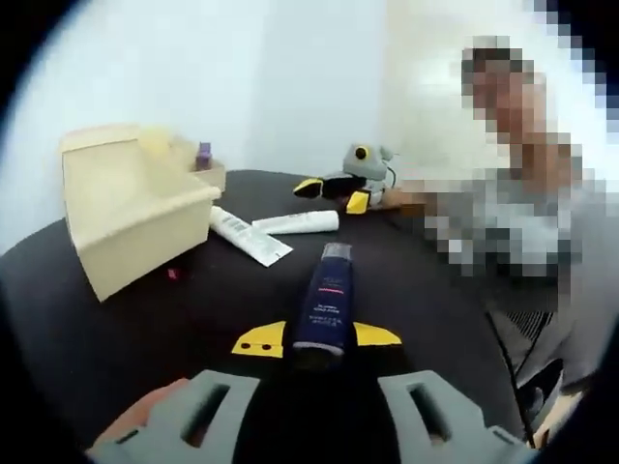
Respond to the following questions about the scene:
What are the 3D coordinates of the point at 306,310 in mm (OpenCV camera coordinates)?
(-4, 43, 106)

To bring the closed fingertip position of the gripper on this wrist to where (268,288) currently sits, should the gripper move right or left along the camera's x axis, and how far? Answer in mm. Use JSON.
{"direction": "left", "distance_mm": 33}

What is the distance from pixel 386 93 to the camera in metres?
0.56

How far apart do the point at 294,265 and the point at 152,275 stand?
0.13 meters

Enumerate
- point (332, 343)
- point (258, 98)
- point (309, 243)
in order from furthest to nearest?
point (258, 98)
point (309, 243)
point (332, 343)

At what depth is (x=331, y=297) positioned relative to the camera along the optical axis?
11.4 cm

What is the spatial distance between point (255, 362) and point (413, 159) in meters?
0.75

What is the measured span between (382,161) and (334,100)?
44.9cm

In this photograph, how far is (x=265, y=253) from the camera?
0.643 ft

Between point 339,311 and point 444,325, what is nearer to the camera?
point 339,311

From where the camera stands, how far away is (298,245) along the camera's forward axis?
0.23m

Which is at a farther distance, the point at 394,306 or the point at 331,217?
the point at 331,217

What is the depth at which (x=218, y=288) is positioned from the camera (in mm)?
142

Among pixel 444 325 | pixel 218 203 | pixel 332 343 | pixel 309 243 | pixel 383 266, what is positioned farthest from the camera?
pixel 218 203

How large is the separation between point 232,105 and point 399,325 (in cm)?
79.9

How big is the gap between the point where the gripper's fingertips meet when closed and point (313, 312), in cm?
2.3

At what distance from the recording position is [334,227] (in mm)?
270

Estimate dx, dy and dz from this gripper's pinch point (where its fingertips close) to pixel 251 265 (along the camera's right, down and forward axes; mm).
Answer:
(-54, -20, 56)

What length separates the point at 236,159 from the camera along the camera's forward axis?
29.46 inches

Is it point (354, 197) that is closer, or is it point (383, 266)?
point (383, 266)

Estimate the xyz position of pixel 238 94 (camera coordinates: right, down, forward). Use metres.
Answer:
(-0.280, -0.516, 0.603)

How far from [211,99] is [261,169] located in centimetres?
36.8

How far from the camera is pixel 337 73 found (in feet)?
1.89

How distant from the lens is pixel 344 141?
679 millimetres

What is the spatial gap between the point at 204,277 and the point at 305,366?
112mm

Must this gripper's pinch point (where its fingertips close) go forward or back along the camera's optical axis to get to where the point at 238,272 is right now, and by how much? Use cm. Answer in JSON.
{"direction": "forward", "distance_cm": 4.3}

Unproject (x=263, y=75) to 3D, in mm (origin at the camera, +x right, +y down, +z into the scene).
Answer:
(-202, -633, 635)
